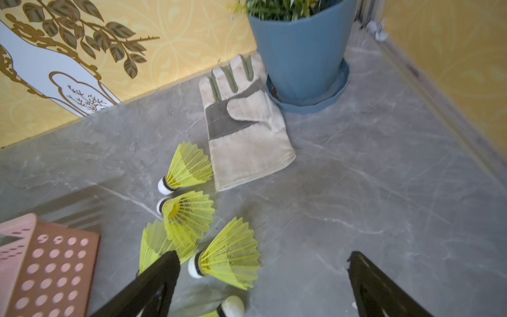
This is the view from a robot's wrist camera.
The left/right displacement of the neon yellow-green plastic shuttlecock at (x=187, y=211) relative to the tool tip is 11 centimeters to the left.
To grasp the white work glove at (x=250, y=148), the jaws have to slide left.
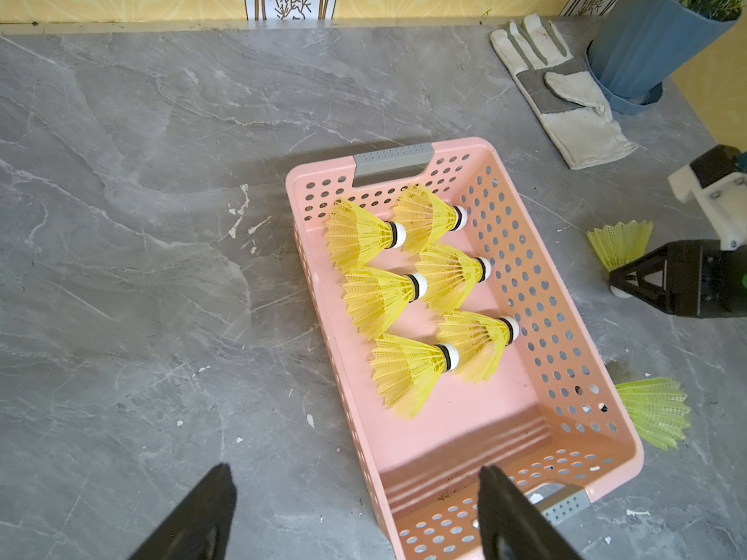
The left/right displacement of the yellow-green shuttlecock at (x=652, y=398) relative to the tool tip is 30 centimeters to the right.
To grasp the pink storage box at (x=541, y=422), the jaws have to slide right.
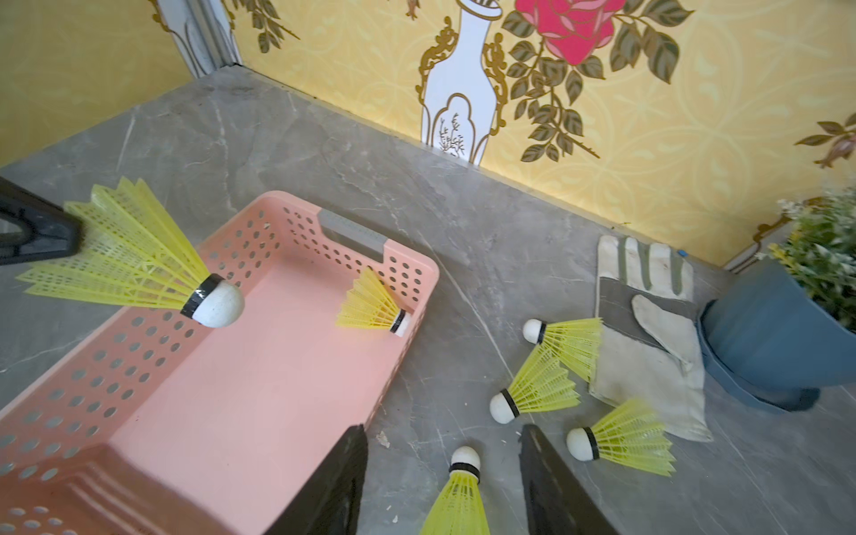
The left/right displacement of the blue plant pot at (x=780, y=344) relative to the tool tip is 34 centimeters to the right.
To grasp the pink storage box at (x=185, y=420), the jaws have to slide left.
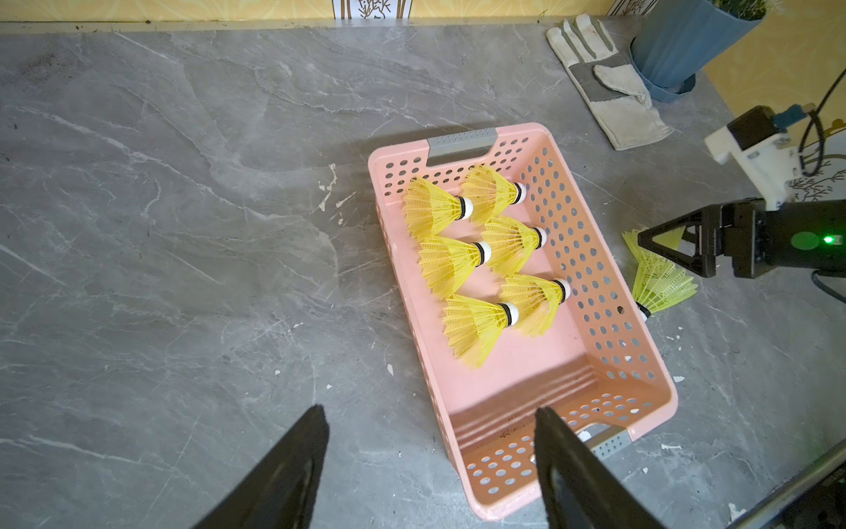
The left/right displacement of the pink storage box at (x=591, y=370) relative to the tool tip is 19 centimeters to the right.
To grasp the yellow-green shuttlecock at (x=477, y=320), the jaws have to slide right.
